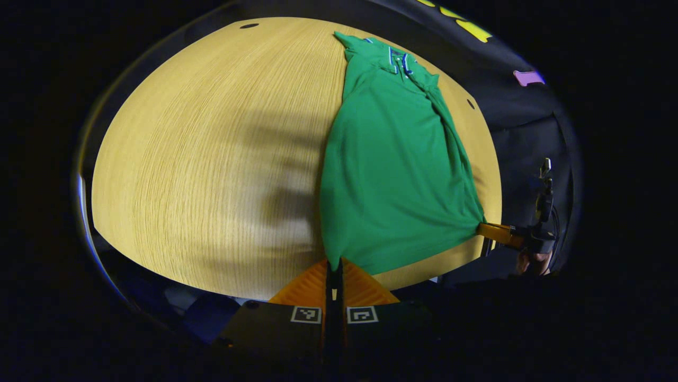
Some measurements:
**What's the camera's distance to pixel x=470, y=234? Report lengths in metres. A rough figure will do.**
0.25 metres

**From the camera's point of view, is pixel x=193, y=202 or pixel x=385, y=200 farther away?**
pixel x=385, y=200

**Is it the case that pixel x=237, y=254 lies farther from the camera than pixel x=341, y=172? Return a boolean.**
false

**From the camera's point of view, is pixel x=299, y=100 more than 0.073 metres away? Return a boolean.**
true

